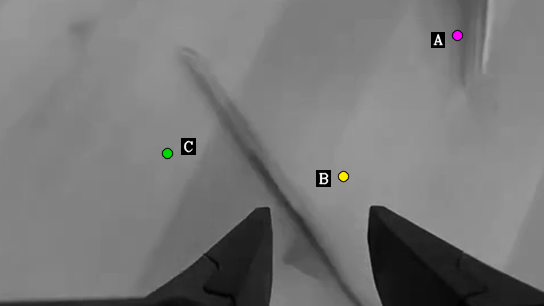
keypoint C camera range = 5.8 inches
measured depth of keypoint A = 6.7 inches
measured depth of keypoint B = 6.1 inches
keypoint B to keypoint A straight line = 3.4 inches
